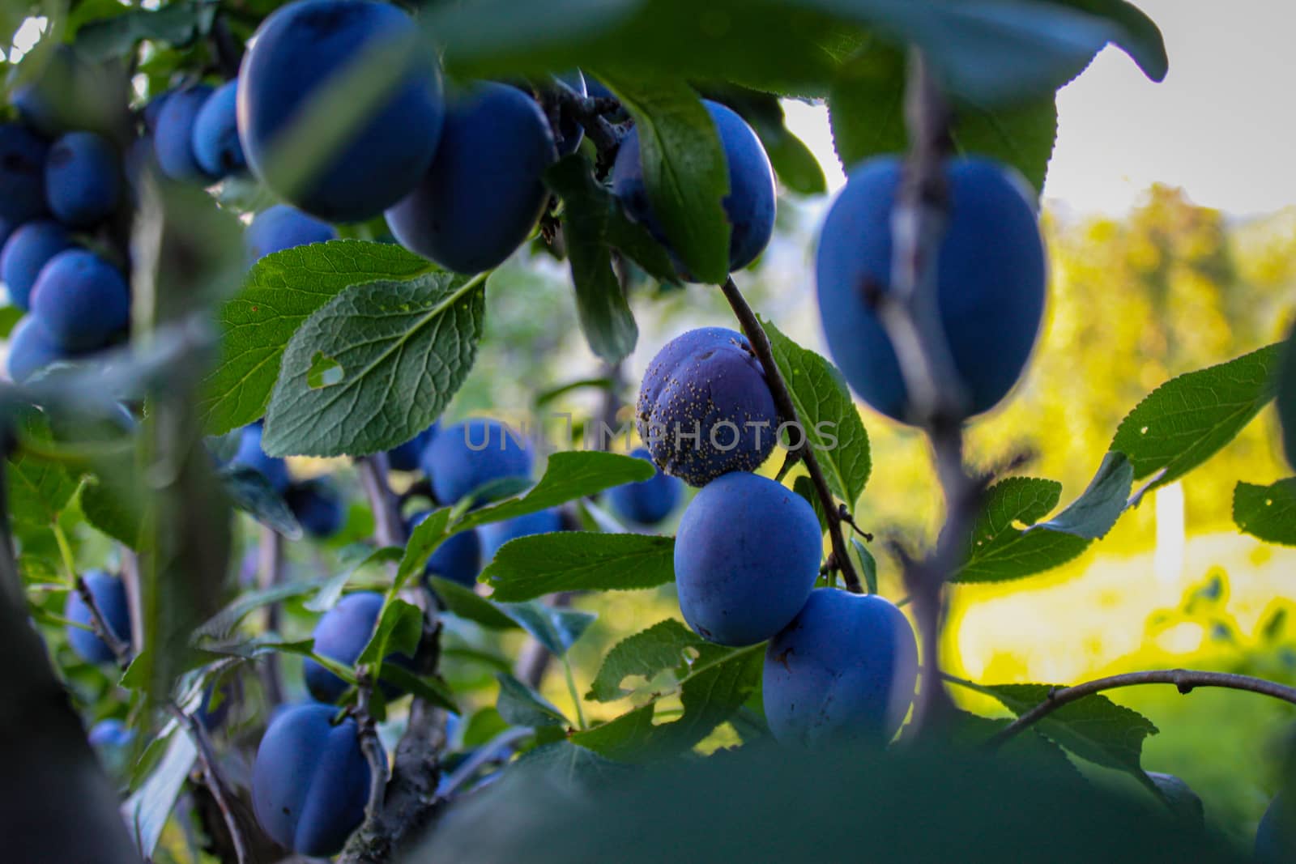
**What is the distance between the cluster of plums at (x=765, y=550) and the green leaf at (x=284, y=315), measured point to point in mm? Reply in plain English.**
Going straight from the cluster of plums at (x=765, y=550) to the green leaf at (x=284, y=315) covers 132 millimeters.

**What's the camera depth reading for the cluster of plums at (x=765, y=550) in mm? Reply in plain English.**
The depth of the cluster of plums at (x=765, y=550) is 328 millimeters.

**What depth would a depth sensor at the camera report for pixel (x=970, y=354) in mm? Reply in plain English.**
The camera is separated from pixel (x=970, y=354) by 245 millimeters.

**How far back from the lens is pixel (x=496, y=206) in mm? Reply in plain English.**
Pixel (x=496, y=206) is at a depth of 280 millimeters.

